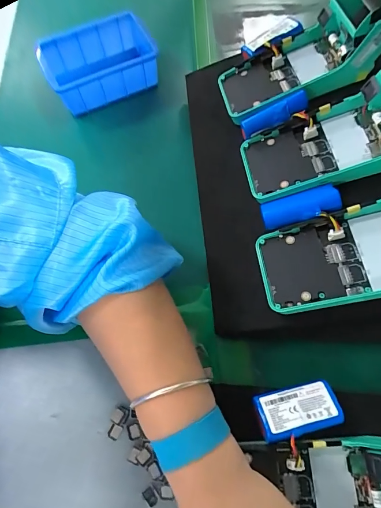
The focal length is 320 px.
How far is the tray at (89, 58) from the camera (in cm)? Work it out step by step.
Endpoints: (48, 82), (154, 41)
True size ≈ 15.1 cm
Size in the image = √((154 − 48)² + (82 − 41)²) = 114 px
Distance from the camera = focal length × true size ÷ size in the image = 320 × 15.1 ÷ 114 = 42.4 cm
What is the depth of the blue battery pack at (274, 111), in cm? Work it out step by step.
Endpoints: (242, 133), (308, 98)
True size ≈ 7.4 cm
Size in the image = √((308 − 242)² + (133 − 98)²) = 75 px
Distance from the camera = focal length × true size ÷ size in the image = 320 × 7.4 ÷ 75 = 31.6 cm
